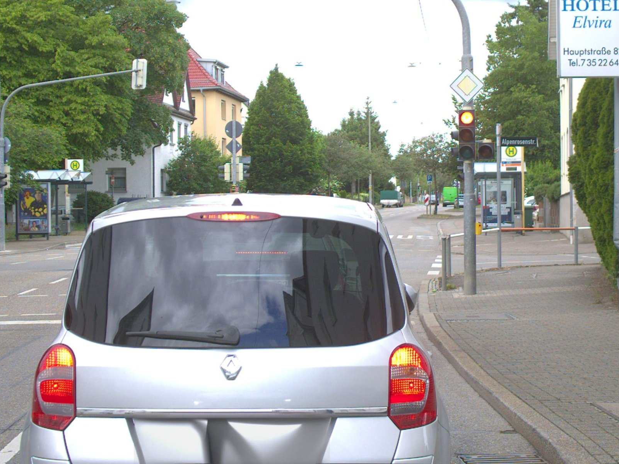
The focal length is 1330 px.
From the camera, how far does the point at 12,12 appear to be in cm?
6137

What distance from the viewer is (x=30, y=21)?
205 ft

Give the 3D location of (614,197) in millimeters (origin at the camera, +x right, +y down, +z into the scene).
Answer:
(3944, -441, 17146)

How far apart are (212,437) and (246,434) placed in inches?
4.8

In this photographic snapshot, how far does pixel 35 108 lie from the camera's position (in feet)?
165

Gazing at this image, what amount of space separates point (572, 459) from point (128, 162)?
72560 mm

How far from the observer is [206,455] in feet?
15.6

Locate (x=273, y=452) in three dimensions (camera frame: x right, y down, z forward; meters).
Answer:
(-0.13, 0.80, 4.81)

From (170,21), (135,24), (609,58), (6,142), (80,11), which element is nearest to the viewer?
(609,58)

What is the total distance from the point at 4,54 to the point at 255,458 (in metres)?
59.2

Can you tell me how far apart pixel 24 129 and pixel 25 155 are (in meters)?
0.99

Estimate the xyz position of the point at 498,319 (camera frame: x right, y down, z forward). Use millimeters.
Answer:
(2358, 1084, 16523)

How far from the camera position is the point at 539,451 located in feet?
27.4

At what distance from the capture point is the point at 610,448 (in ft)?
25.8

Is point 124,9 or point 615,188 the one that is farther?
point 124,9

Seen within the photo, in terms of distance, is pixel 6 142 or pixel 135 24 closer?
pixel 6 142

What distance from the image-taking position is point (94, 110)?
61634 millimetres

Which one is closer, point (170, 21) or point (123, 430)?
point (123, 430)

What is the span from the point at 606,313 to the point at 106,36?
162ft

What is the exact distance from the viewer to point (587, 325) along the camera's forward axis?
15264 mm

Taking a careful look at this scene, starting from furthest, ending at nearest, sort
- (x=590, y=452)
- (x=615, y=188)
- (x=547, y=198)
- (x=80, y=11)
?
(x=80, y=11)
(x=547, y=198)
(x=615, y=188)
(x=590, y=452)

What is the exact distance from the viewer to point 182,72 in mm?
68728

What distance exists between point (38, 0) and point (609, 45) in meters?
51.2
